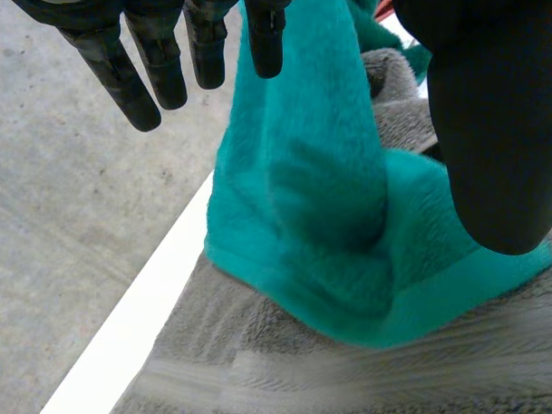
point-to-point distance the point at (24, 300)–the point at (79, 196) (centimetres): 19.0
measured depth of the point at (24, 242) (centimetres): 57.5
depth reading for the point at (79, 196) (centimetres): 63.3
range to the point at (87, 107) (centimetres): 66.6
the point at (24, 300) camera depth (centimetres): 56.0
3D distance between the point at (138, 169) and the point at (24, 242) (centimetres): 22.8
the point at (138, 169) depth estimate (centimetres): 70.2
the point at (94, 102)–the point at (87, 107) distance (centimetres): 1.7
